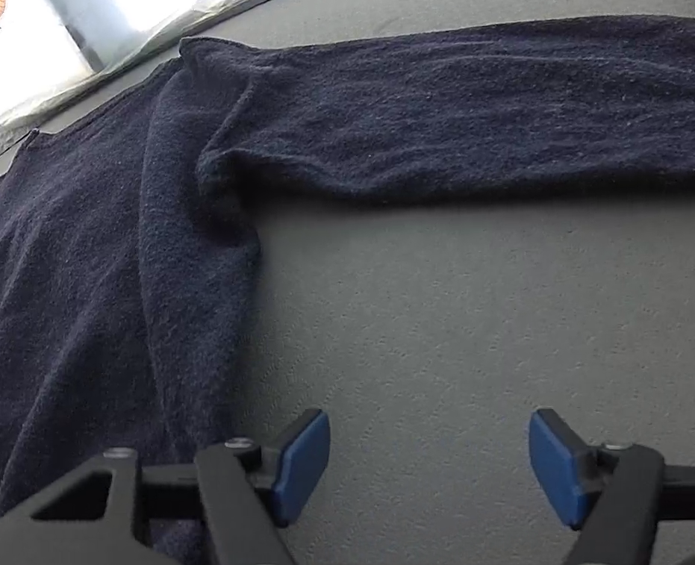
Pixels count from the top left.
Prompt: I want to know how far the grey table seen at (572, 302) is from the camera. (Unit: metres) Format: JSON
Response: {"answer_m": 0.195}

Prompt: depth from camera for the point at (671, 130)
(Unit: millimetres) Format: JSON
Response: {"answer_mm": 217}

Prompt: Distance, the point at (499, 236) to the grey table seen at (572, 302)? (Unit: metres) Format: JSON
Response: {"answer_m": 0.047}

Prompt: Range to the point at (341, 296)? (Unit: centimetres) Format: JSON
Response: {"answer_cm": 24.0}

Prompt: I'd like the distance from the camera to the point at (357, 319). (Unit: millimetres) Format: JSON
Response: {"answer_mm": 229}

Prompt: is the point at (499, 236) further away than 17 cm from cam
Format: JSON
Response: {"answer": true}

